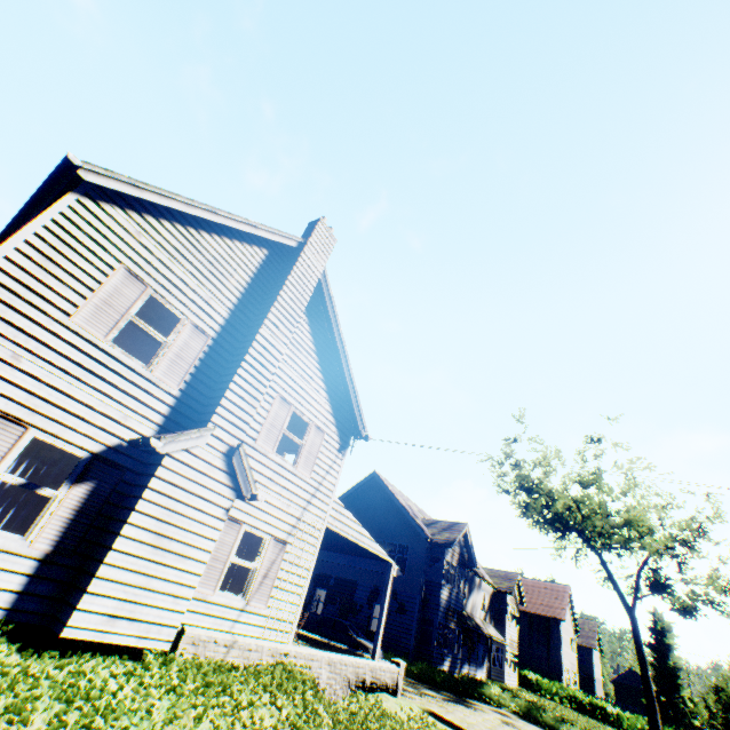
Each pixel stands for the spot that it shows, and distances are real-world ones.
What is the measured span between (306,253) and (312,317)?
2.13m

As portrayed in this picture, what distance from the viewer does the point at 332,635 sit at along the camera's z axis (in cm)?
1979

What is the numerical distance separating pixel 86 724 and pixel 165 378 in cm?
562

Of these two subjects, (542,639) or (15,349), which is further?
(542,639)

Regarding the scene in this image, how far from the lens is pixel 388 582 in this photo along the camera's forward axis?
14310mm

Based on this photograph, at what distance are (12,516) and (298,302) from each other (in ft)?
25.6

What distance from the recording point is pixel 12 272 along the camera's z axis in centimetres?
627

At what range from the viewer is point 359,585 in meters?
25.2

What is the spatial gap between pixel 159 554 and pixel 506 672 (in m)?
36.2

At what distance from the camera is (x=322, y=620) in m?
20.6

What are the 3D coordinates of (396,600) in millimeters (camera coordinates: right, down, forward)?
(1998, 15059, 23434)

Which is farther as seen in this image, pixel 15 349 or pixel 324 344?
pixel 324 344

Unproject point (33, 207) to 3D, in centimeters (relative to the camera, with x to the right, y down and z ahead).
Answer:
(-724, -343, 799)

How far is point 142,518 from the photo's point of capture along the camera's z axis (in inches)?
271

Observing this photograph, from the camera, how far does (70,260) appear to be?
6.99m

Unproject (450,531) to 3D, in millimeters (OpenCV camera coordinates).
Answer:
(5930, 11624, 25547)

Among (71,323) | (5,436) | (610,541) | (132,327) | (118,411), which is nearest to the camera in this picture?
(5,436)

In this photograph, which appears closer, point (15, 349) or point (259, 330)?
point (15, 349)

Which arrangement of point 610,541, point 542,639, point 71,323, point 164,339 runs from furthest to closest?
point 542,639 → point 610,541 → point 164,339 → point 71,323

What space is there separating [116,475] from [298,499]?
514 cm

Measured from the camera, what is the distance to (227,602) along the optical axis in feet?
28.5

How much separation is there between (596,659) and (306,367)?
3146 inches

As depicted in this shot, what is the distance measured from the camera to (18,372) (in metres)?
6.17
